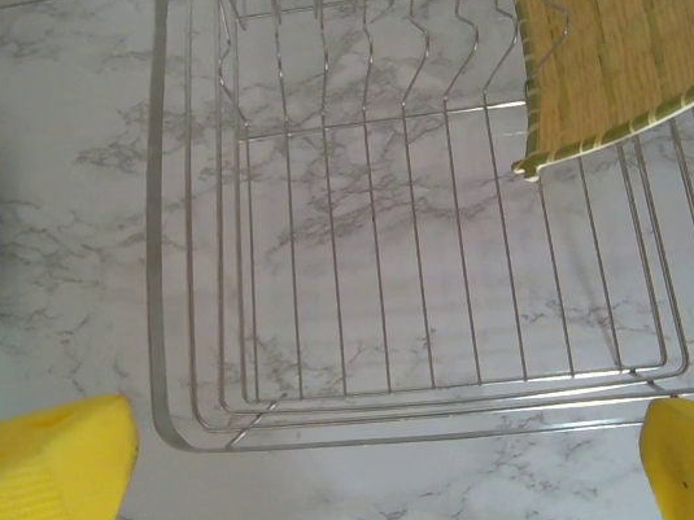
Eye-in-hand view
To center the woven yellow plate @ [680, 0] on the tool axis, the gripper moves 151 mm to the right and 69 mm up.
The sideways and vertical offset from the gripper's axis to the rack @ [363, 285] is 19 mm to the left and 128 mm down.
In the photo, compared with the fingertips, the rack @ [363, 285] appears higher.
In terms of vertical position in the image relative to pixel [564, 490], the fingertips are further up.
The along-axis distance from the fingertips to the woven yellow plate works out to 220 mm.
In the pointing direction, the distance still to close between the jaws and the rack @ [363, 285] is 259 mm.
